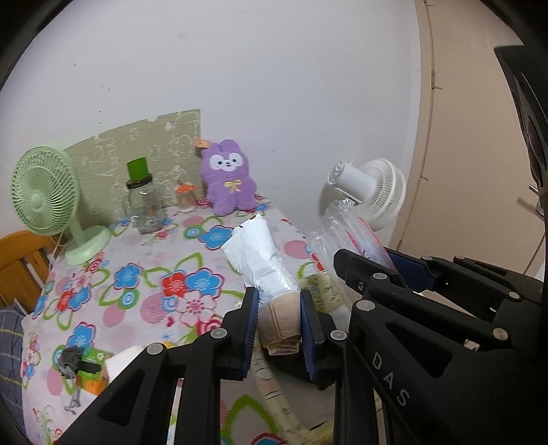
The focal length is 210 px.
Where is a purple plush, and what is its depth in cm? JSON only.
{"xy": [225, 167], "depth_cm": 51.7}
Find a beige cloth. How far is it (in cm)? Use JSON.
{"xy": [280, 314], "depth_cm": 10.5}
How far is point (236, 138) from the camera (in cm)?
58.3
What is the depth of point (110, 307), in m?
0.28
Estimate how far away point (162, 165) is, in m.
0.53
